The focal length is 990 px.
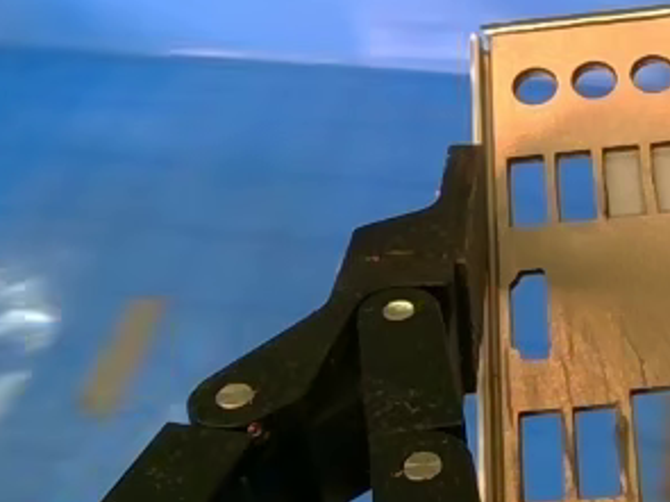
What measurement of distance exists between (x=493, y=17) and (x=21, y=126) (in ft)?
0.65

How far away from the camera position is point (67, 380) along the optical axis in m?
0.35

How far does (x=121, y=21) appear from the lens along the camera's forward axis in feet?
1.44

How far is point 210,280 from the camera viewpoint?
1.171 ft

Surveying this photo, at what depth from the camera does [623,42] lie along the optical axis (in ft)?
0.57

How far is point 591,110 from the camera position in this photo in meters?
0.17

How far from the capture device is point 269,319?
1.114 feet

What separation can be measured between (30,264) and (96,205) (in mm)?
30

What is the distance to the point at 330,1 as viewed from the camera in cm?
39.0

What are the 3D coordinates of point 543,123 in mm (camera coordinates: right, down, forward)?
(37, -22, 171)

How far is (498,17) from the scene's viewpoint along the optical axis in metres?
0.37

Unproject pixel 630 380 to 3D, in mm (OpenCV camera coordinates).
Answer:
(45, 20, 147)

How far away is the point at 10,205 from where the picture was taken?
1.334 feet

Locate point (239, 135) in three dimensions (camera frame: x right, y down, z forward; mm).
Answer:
(-35, -46, 400)
